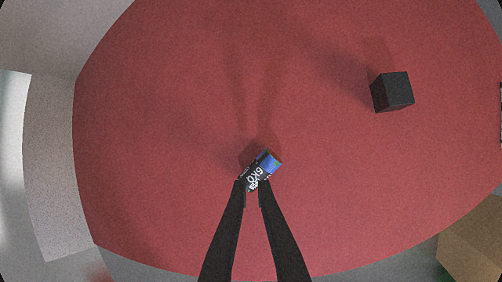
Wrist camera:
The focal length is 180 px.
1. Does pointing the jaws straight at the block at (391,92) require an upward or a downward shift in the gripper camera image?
up
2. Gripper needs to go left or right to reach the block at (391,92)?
right
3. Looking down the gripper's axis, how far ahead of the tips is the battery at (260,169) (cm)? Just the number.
2.8
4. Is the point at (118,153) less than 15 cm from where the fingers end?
No.
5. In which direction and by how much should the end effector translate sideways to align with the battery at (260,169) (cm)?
right: 0.9
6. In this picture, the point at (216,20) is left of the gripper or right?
left
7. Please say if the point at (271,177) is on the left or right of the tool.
right
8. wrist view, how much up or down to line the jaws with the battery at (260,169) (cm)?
up: 0.4
